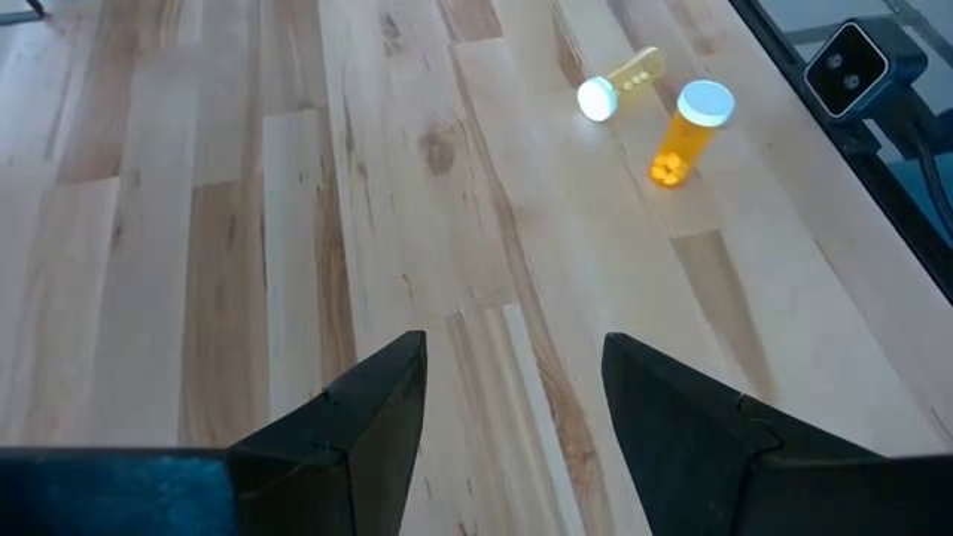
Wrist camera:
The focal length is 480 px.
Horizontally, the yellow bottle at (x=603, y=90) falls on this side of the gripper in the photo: right
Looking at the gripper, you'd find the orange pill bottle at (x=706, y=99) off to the right in this shot.
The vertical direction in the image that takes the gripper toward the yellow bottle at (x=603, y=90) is up.
